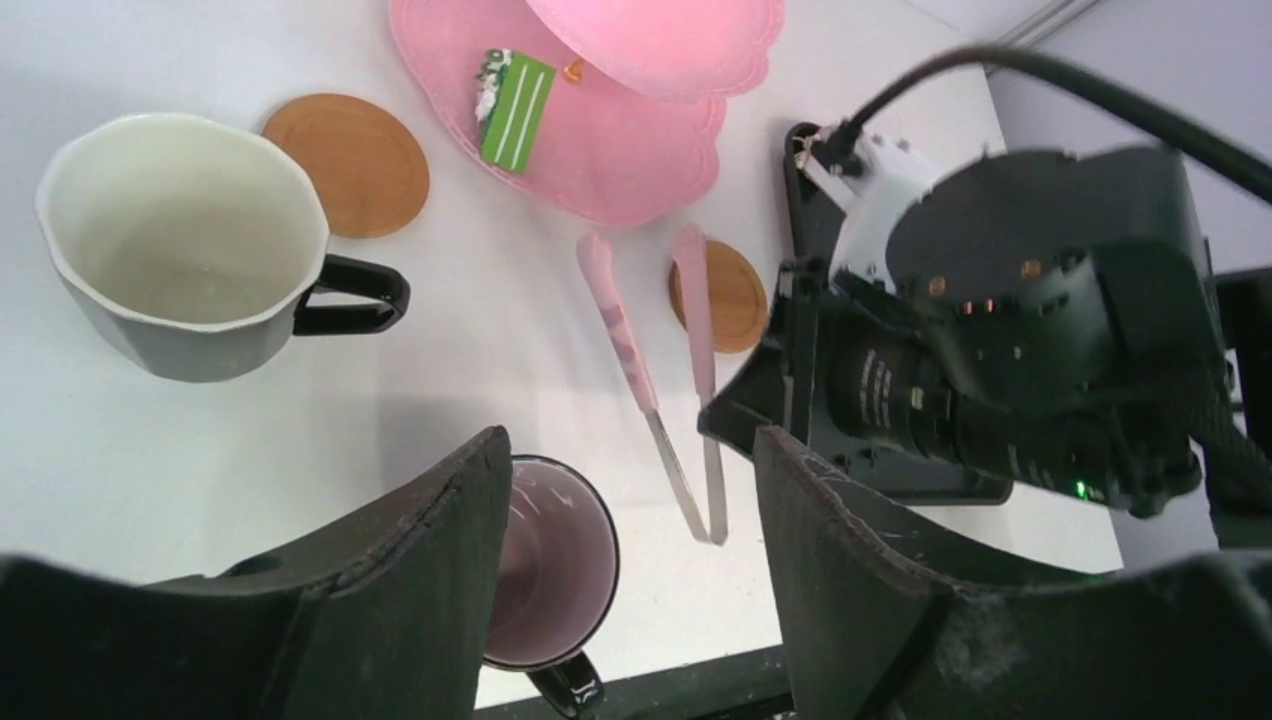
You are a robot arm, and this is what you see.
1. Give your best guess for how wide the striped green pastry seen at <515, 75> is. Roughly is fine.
Approximately 4 cm
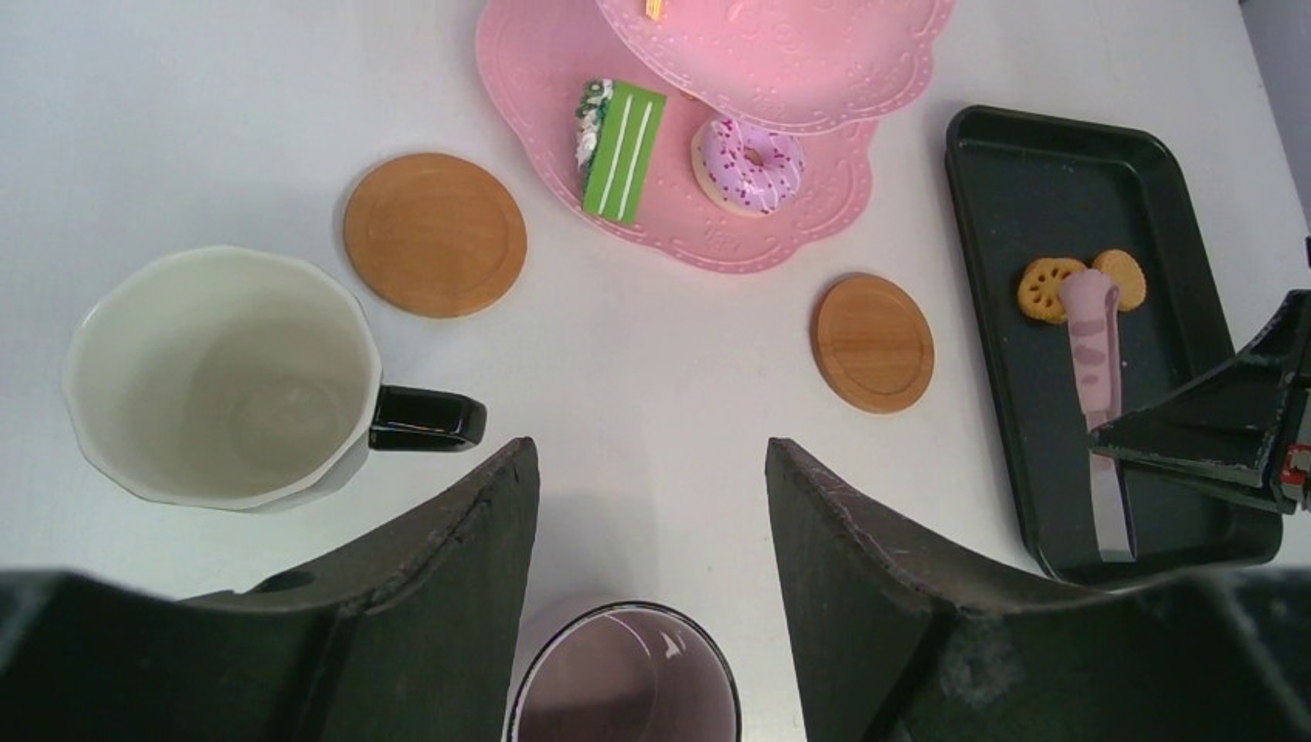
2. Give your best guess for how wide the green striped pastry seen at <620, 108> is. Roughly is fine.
Approximately 4 cm
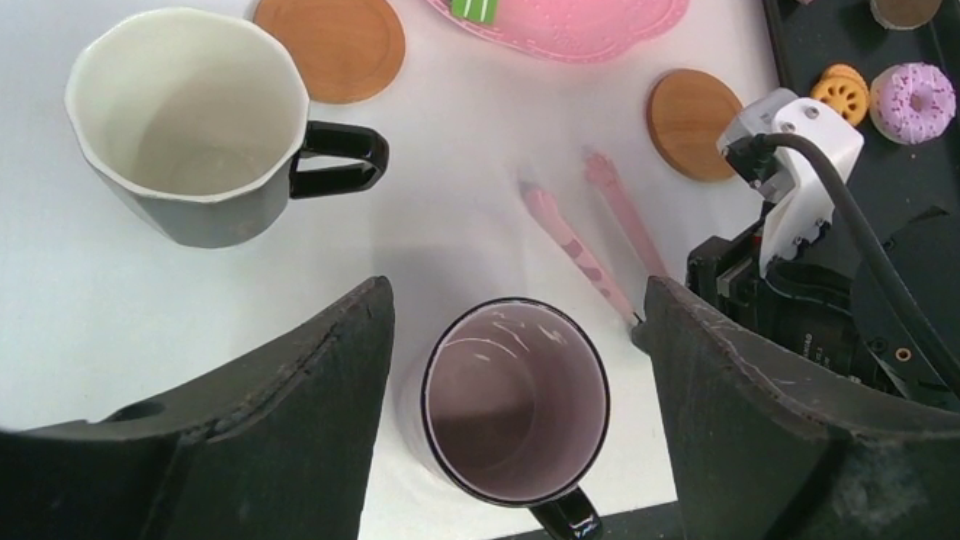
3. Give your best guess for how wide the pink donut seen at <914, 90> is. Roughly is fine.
Approximately 7 cm
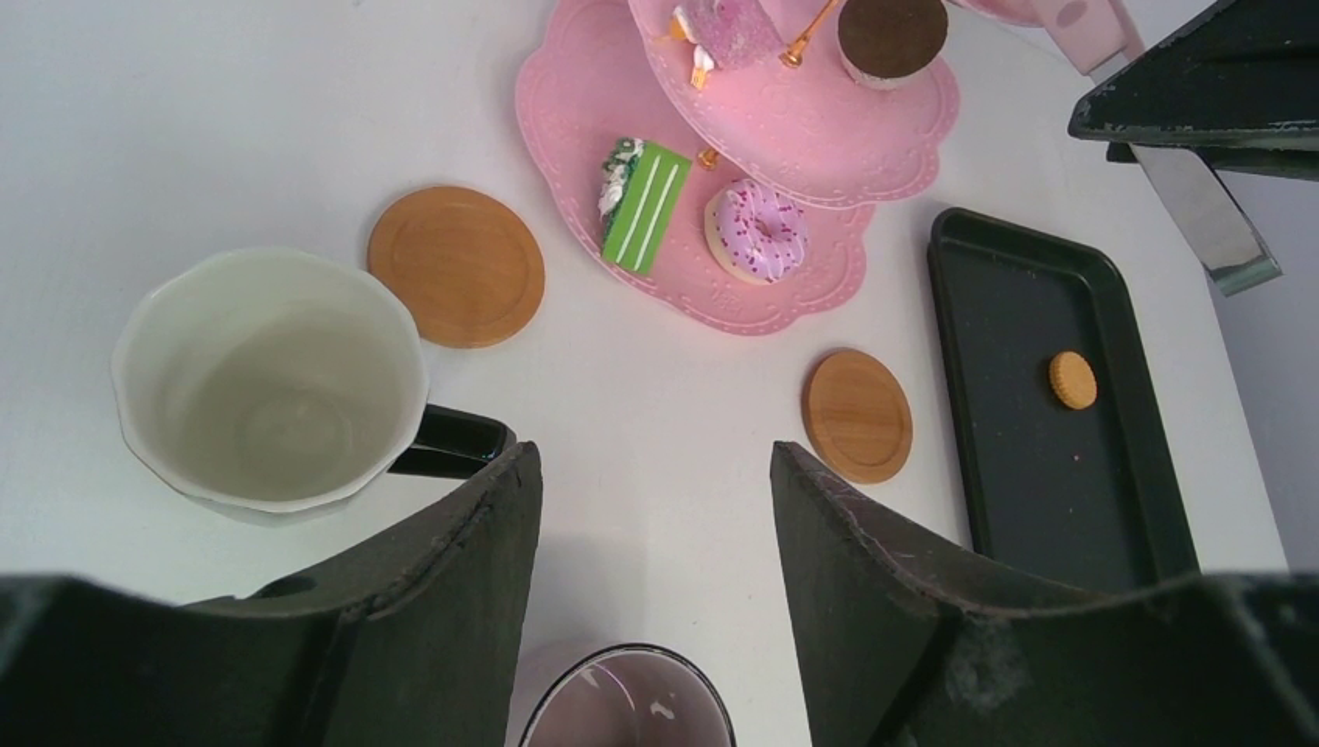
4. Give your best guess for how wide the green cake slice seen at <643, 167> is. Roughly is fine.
Approximately 4 cm
